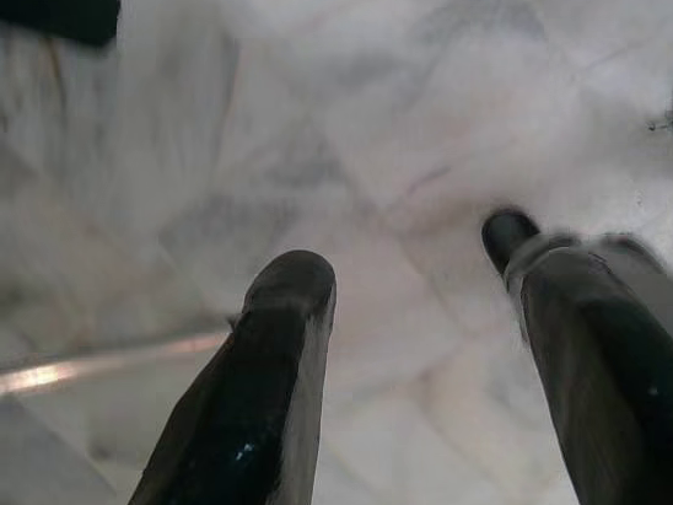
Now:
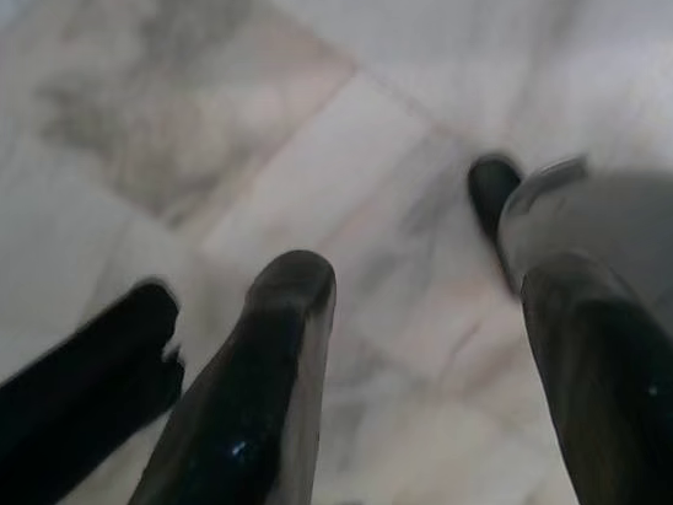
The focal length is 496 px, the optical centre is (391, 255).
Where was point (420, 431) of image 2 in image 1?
[345, 262]
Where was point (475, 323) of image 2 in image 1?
[445, 165]
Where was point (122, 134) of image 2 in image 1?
out of view
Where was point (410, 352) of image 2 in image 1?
[368, 171]
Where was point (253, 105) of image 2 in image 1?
out of view
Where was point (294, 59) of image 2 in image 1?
out of view
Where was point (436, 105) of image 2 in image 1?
out of view
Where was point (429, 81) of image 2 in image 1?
out of view
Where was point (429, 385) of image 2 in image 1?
[373, 214]
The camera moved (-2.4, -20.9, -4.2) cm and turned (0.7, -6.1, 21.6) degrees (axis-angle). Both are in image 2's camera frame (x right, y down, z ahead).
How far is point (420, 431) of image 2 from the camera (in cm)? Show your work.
In image 1: (345, 262)
Lens distortion: small
Corrected for the turn = (345, 262) rotated by (-0.7, 6.1, -21.6) degrees = (404, 274)
Shift in y = 274 − 431 = -157 px
Pixels from centre = 274 − 255 = 19 px
Depth = (focal length × move down − pixels from centre × move ahead) / shift = (496 × (-20.9) − 19 × (-4.2)) / (-157) = (-10366.4 − (-79.8)) / (-157) = -10286.6 / (-157) = 65.5 cm
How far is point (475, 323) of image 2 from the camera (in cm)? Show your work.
In image 1: (445, 165)
Lens distortion: small
Corrected for the turn = (445, 165) rotated by (-0.7, 6.1, -21.6) degrees = (461, 146)
Shift in y = 146 − 323 = -177 px
Pixels from centre = 146 − 255 = -109 px
Depth = (focal length × move down − pixels from centre × move ahead) / shift = (496 × (-20.9) − (-109) × (-4.2)) / (-177) = (-10366.4 − 457.8) / (-177) = -10824.2 / (-177) = 61.2 cm
